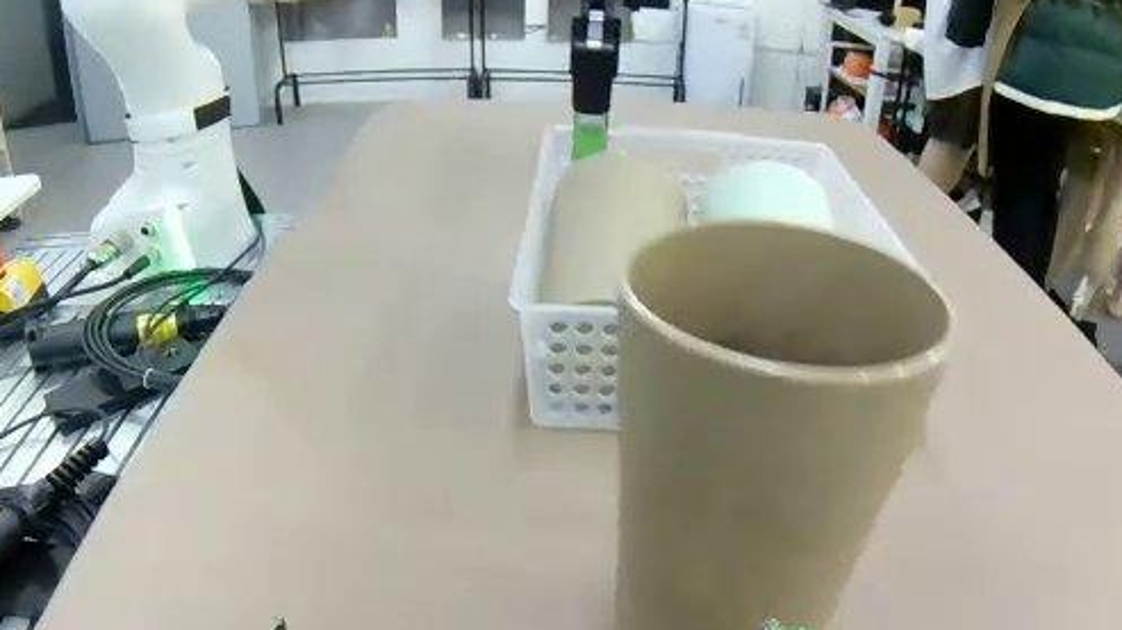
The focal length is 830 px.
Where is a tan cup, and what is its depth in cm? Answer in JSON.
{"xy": [761, 535], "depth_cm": 19.1}
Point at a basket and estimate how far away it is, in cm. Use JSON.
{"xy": [567, 342], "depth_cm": 37.1}
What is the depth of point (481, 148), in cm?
76.8
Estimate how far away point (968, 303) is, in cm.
52.3
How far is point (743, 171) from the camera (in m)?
0.473
